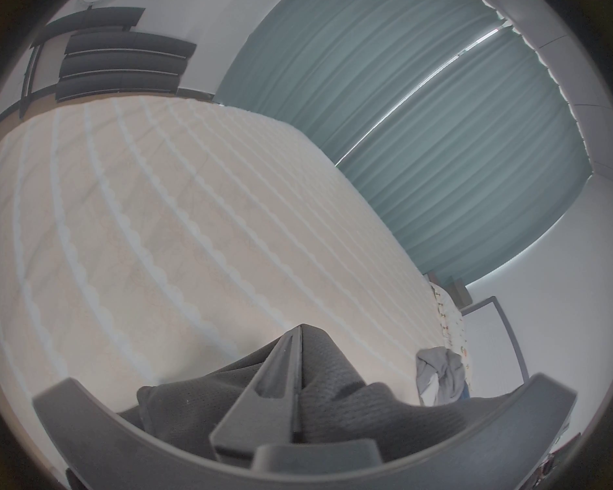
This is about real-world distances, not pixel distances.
(1) If I drew a straight line from point (322, 171) to point (319, 101), how long would it be?
Solution: approximately 89.6 cm
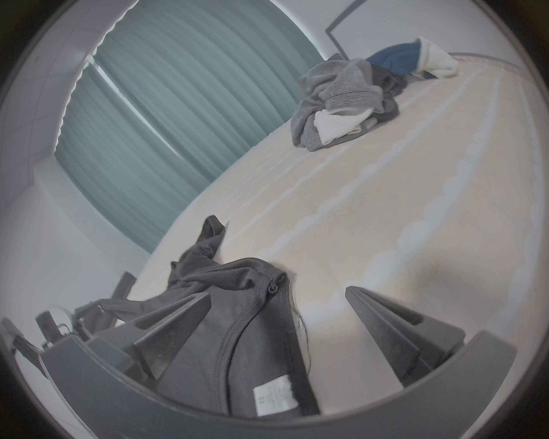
(2) If I drew a straight line from point (362, 245) to point (234, 107), how long would it be?
Solution: approximately 148.4 cm
